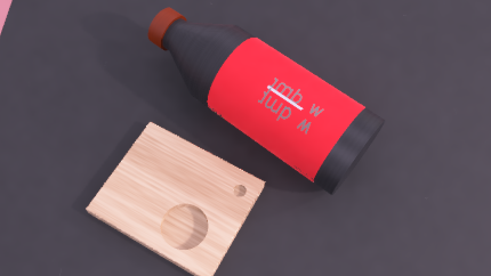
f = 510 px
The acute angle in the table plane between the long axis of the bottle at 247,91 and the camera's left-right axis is 38 deg.
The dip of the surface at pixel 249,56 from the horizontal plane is 3 deg.
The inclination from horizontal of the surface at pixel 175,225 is 0 deg.
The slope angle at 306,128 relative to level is 34 deg.
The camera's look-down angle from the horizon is 63 deg.
